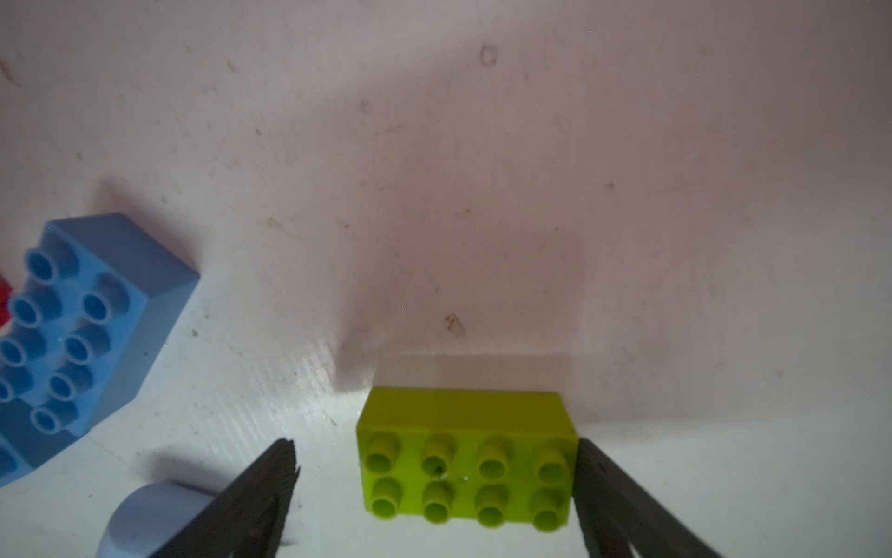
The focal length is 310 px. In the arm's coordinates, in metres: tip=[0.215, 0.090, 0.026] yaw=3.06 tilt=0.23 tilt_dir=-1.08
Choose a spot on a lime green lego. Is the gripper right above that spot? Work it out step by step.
Lime green lego: at (460, 454)
Spot straight below the gripper: (424, 457)
Offset right in the image: about 0.011 m
Offset up in the image: about 0.005 m
Image right, in the arm's axes = (cos(yaw), sin(yaw)) = (cos(3.06), sin(3.06)) = (-0.997, 0.082)
Image up, in the arm's axes = (-sin(yaw), cos(yaw)) = (-0.082, -0.997)
Move = offset right * image right + offset up * image up = 0.011 * (-0.997, 0.082) + 0.005 * (-0.082, -0.997) = (-0.011, -0.004) m
Target = tip + move = (0.215, 0.090) + (-0.011, -0.004) = (0.204, 0.086) m
Distance to move = sqrt((-0.011)^2 + (-0.004)^2) = 0.012 m
Lined up (within 0.02 m)? 0.012 < 0.02, so yes
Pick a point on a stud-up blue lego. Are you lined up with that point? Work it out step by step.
Stud-up blue lego: at (97, 307)
Spot straight below the gripper: (424, 457)
Offset right in the image: about -0.094 m
Offset up in the image: about 0.042 m
Image right, in the arm's axes = (cos(yaw), sin(yaw)) = (cos(3.06), sin(3.06)) = (-0.997, 0.082)
Image up, in the arm's axes = (-sin(yaw), cos(yaw)) = (-0.082, -0.997)
Move = offset right * image right + offset up * image up = -0.094 * (-0.997, 0.082) + 0.042 * (-0.082, -0.997) = (0.090, -0.050) m
Target = tip + move = (0.215, 0.090) + (0.090, -0.050) = (0.305, 0.040) m
Distance to move = sqrt(0.090^2 + (-0.050)^2) = 0.103 m
Lined up (within 0.02 m)? 0.103 >= 0.02, so no
